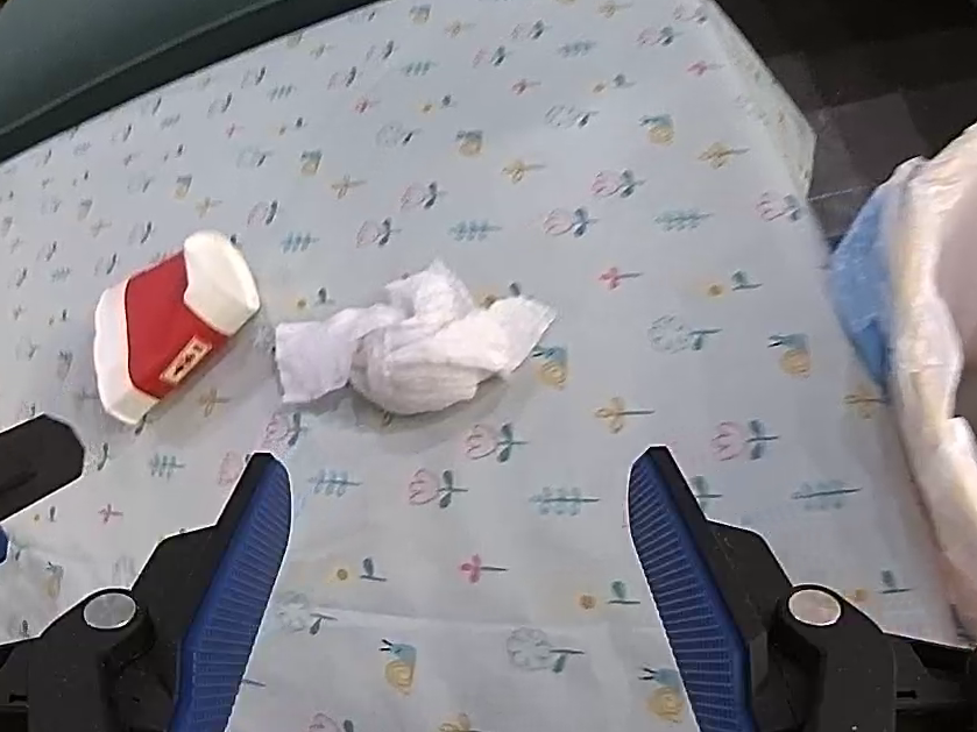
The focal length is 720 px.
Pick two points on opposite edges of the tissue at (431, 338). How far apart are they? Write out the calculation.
Physical size ≈ 11.7 cm
Endpoints: (285, 398), (528, 299)
Size in the image = √((528 - 285)² + (398 - 299)²) = 262 px
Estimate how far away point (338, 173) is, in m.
0.39
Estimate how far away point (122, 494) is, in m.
0.32
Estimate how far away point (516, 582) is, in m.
0.25
